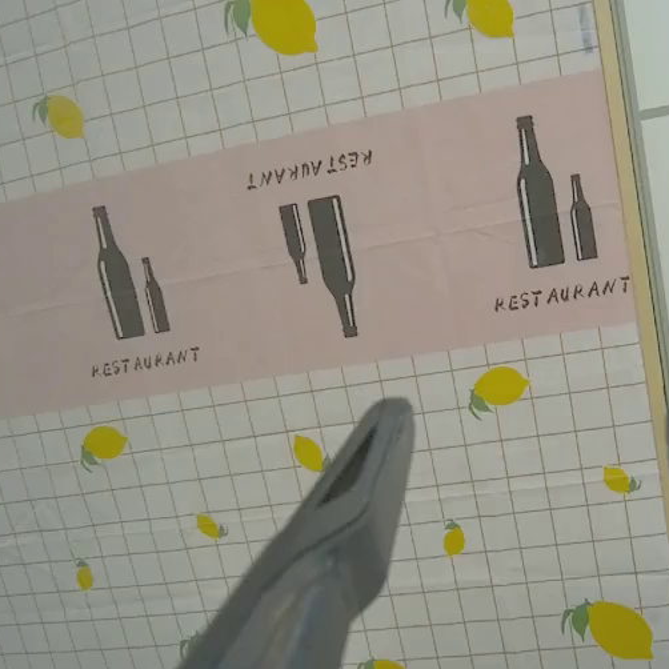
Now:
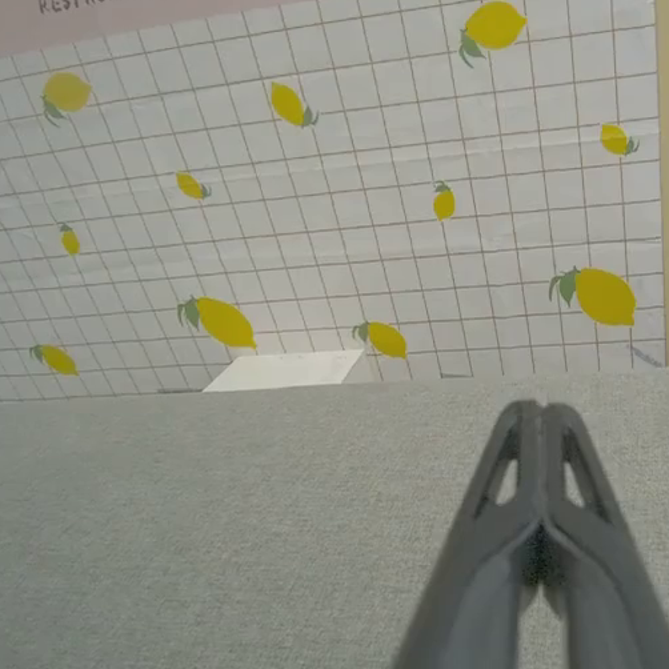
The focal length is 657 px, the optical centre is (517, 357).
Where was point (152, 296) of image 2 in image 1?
[157, 632]
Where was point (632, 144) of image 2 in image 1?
[634, 483]
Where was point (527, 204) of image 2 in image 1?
[535, 540]
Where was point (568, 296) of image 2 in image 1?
[581, 629]
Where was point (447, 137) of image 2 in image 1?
[457, 480]
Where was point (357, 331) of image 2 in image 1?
[362, 668]
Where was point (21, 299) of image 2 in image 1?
[27, 631]
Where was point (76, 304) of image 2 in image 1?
[80, 638]
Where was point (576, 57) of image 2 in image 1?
[574, 410]
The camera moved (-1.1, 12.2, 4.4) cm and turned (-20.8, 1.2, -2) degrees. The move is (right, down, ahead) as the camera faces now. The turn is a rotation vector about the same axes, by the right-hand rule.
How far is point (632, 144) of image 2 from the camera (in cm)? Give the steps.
Match in image 1: (634, 483)
Lens distortion: small
With the camera's turn undone = (634, 483) rotated by (20.8, -1.2, 2) degrees = (619, 246)
Disparity in y = 246 - 144 = 102 px
Pixels from centre = 246 - 357 = -111 px
Depth = (focal length * move down - pixels from centre * move ahead) / disparity = (657 * 12.2 - (-111) * 4.4) / 102 = (8015.4 - (-488.4)) / 102 = 8503.8 / 102 = 83.4 cm
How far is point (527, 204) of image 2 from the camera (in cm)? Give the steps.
Match in image 1: (535, 540)
Lens distortion: small
With the camera's turn undone = (535, 540) rotated by (20.8, -1.2, 2) degrees = (519, 297)
Disparity in y = 297 - 204 = 93 px
Pixels from centre = 297 - 357 = -60 px
Depth = (focal length * move down - pixels from centre * move ahead) / disparity = (657 * 12.2 - (-60) * 4.4) / 93 = (8015.4 - (-264)) / 93 = 8279.4 / 93 = 89.0 cm
